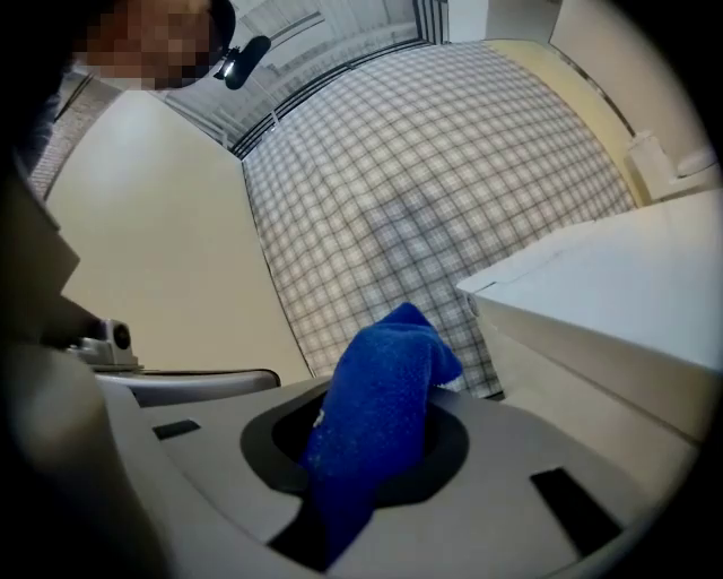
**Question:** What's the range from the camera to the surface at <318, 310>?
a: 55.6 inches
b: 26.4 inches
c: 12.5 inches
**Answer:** b: 26.4 inches

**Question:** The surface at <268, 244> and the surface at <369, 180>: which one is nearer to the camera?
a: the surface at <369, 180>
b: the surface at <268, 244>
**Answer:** a: the surface at <369, 180>

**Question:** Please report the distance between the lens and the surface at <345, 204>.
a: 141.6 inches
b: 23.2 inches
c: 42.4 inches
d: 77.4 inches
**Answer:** b: 23.2 inches

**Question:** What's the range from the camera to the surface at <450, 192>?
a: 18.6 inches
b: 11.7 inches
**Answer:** a: 18.6 inches

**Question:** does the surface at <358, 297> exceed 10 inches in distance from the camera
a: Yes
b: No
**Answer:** a: Yes

